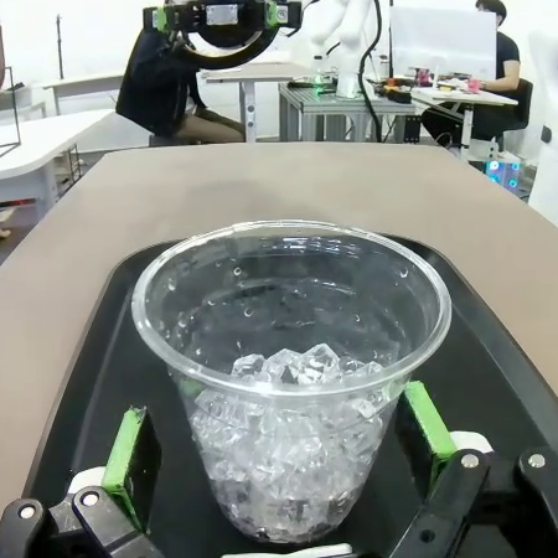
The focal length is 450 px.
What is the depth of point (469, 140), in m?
2.308
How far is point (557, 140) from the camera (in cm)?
57.9
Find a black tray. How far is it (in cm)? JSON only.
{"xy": [487, 389], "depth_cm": 23.8}
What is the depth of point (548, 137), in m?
0.597
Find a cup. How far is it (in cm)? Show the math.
Position in the image: (292, 329)
Edges: (252, 223), (368, 474)
Span in the image = √((368 - 252)² + (474 - 223)²) = 277 px
Actual span ≈ 10.1 cm
Depth = focal length · actual span / span in the image = 450 · 10.1 / 277 = 16.4 cm
